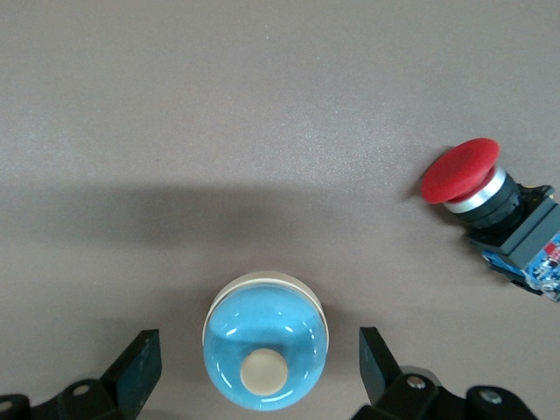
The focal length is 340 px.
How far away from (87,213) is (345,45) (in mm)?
152

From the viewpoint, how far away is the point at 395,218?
0.566ft

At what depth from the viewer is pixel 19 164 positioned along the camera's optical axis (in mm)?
166

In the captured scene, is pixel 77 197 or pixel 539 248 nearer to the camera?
pixel 539 248

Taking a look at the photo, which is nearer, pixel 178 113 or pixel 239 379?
pixel 239 379

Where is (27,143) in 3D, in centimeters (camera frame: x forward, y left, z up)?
(16.5, 12.5, 3.4)

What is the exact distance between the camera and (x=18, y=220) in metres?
0.168

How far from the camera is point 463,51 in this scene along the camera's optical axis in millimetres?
166

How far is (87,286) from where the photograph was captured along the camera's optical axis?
0.564ft

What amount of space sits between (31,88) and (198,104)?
0.265 feet

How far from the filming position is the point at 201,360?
0.178m

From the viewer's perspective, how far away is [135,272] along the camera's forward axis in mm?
172

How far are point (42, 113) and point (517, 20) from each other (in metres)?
0.237

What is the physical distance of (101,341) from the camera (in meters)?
0.175

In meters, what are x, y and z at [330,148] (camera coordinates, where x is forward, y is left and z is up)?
(0.169, -0.024, 0.031)

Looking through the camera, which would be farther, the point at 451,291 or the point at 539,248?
the point at 451,291

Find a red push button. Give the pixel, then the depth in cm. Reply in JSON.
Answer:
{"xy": [463, 175], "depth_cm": 13.9}

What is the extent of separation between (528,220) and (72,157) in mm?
213
